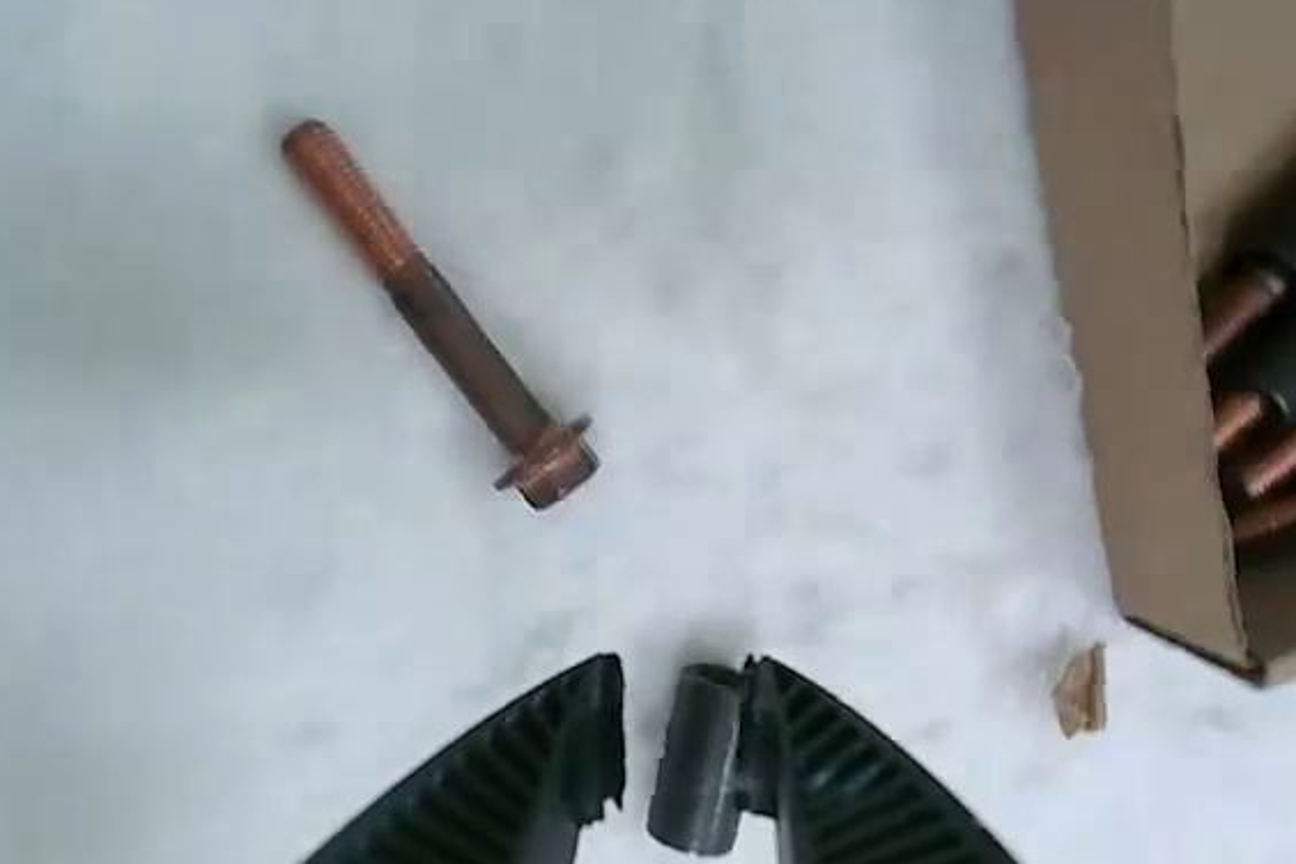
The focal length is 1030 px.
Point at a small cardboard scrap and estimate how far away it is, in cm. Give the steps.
Pixel: (1078, 685)
Opposite edges: (1077, 654), (1080, 734)
Apparent size = √((1080 − 1077)² + (734 − 654)²) = 80 px
Actual size ≈ 1.9 cm
Distance from the camera = focal length × actual size ÷ apparent size = 1030 × 1.9 ÷ 80 = 24.5 cm
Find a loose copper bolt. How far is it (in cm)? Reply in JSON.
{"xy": [435, 313], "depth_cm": 17.4}
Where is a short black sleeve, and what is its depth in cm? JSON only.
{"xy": [702, 761], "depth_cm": 19.7}
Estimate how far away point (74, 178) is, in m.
0.168
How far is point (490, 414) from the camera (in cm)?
18.0
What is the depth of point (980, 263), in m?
0.212
